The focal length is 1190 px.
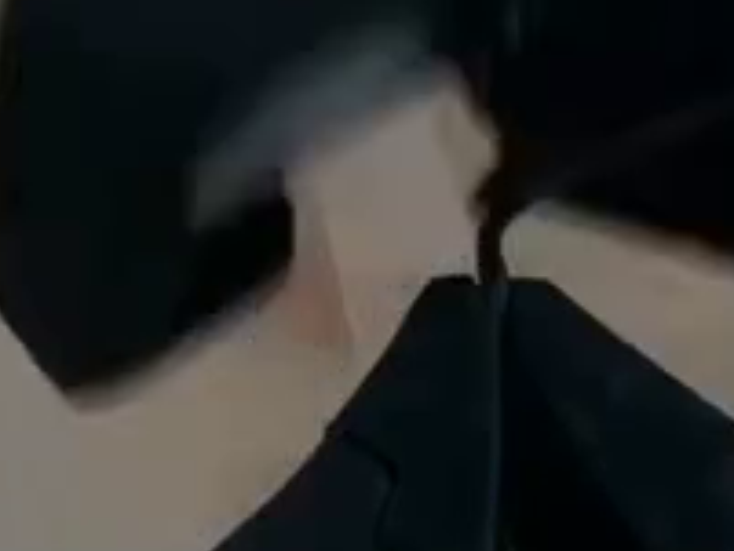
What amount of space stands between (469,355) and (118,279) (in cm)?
3.4

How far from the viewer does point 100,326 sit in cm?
11.2

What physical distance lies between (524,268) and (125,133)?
27.2 cm

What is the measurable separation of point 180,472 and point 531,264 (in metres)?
0.119

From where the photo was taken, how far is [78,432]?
0.323m

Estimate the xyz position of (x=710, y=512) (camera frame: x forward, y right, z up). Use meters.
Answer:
(0.066, 0.019, -0.013)

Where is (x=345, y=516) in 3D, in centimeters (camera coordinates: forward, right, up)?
(6.5, -0.1, -1.3)

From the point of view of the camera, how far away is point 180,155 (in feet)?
0.302

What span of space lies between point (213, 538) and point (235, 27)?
22.5 centimetres

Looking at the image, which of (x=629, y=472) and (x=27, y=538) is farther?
(x=27, y=538)

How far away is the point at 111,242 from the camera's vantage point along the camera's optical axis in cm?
10.2

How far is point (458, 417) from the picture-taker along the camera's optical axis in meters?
0.078

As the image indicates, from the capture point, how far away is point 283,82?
0.095m

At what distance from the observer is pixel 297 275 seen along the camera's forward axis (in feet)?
1.169

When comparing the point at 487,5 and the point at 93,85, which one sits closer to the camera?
the point at 93,85

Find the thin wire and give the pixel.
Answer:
(491, 228)

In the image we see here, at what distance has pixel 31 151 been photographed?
3.98 inches

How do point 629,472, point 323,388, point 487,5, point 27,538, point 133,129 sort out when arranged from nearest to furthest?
point 629,472
point 133,129
point 487,5
point 27,538
point 323,388
